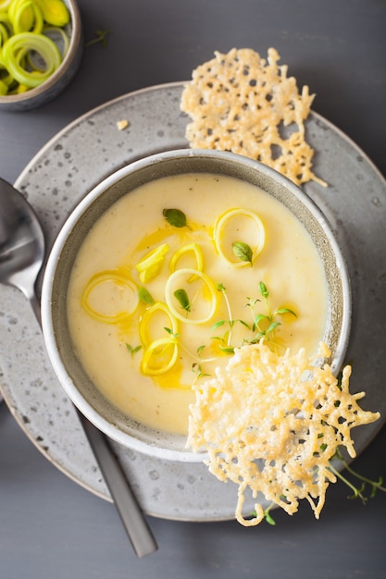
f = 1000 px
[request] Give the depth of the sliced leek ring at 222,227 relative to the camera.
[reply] 47.7 cm.
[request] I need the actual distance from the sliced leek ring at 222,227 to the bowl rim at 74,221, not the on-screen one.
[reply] The distance is about 7.1 cm.
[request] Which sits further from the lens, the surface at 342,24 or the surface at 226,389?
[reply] My answer is the surface at 342,24.
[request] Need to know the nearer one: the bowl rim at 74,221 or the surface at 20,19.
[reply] Looks like the bowl rim at 74,221.
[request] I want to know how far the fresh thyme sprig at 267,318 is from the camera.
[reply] Estimated at 47.0 cm.
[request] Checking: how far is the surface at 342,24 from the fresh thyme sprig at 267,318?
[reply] Looks like 17.6 cm.
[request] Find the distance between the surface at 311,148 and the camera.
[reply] Somewhere near 50.4 cm.
